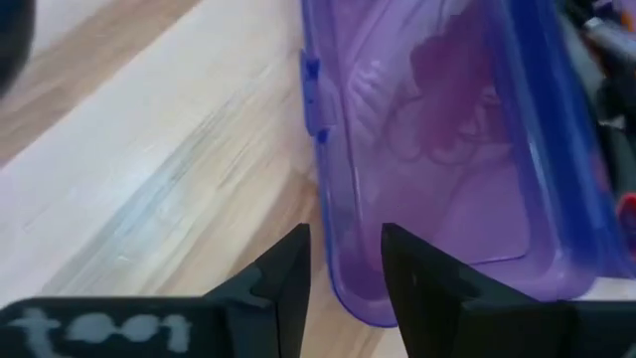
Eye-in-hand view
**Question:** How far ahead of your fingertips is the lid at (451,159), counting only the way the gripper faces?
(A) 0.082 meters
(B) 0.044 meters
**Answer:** (A)

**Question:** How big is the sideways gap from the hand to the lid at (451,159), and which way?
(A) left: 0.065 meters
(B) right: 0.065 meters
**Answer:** (B)

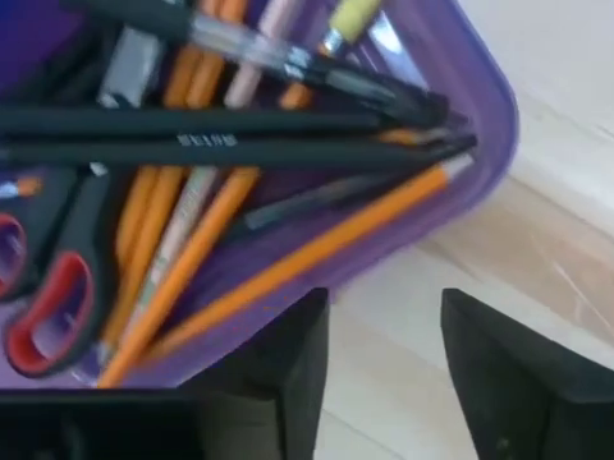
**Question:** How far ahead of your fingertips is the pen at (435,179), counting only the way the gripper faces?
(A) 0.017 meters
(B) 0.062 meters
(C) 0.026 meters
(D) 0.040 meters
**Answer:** (D)

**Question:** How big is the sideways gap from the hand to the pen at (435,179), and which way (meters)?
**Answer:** Right: 0.019 meters.

